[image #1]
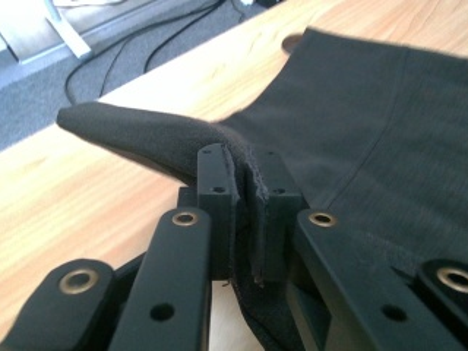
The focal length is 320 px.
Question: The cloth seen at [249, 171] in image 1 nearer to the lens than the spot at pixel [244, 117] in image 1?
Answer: yes

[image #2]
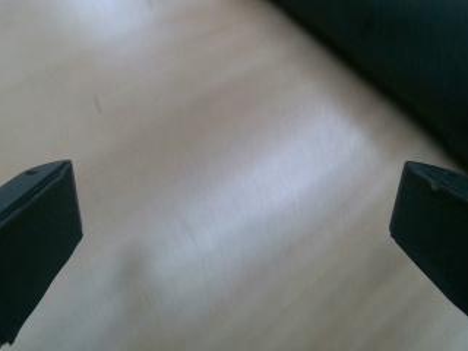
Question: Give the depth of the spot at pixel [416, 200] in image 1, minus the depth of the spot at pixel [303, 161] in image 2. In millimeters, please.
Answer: 129

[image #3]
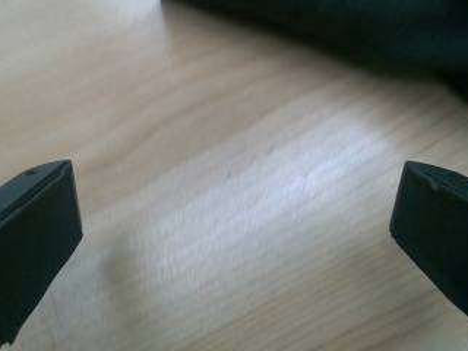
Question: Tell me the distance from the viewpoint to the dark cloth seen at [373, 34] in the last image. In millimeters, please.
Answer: 132

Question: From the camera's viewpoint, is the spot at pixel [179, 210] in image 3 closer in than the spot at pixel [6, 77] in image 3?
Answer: yes

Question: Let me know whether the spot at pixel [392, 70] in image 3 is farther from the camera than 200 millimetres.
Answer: no

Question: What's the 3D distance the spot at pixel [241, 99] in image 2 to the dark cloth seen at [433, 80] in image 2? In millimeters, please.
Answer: 84

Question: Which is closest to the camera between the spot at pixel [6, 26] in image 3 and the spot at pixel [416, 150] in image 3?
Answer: spot at pixel [416, 150] in image 3

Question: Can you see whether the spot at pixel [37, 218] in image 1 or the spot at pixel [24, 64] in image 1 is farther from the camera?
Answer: spot at pixel [24, 64] in image 1

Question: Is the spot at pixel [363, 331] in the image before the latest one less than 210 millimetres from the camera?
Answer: yes

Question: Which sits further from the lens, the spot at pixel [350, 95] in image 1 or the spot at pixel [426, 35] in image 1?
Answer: spot at pixel [426, 35] in image 1

